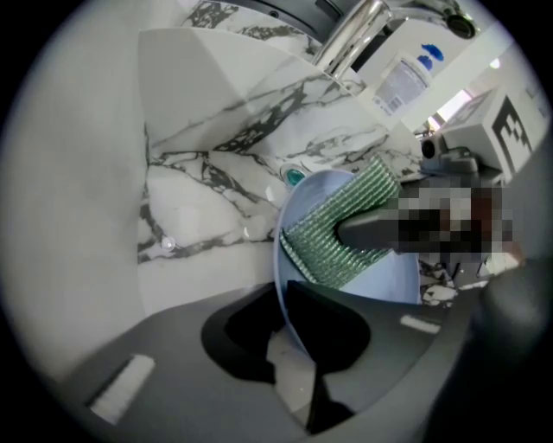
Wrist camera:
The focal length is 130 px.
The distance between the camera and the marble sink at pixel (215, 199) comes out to 12 cm.
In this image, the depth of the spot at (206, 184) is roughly 13 cm.
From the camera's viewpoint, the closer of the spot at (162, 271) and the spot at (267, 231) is the spot at (162, 271).
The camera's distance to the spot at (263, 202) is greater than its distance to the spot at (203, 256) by 5 cm.
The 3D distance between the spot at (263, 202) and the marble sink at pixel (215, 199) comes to 5 cm.
